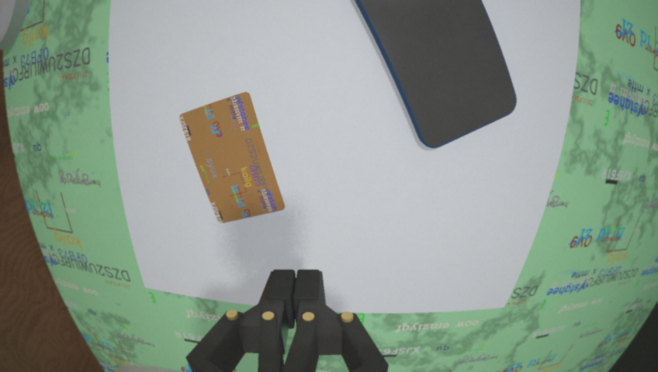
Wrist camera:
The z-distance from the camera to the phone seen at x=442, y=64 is 17.3 centimetres.
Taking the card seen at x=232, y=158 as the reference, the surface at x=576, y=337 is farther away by 9.1 centimetres.
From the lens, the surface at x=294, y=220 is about 22.2 centimetres away.
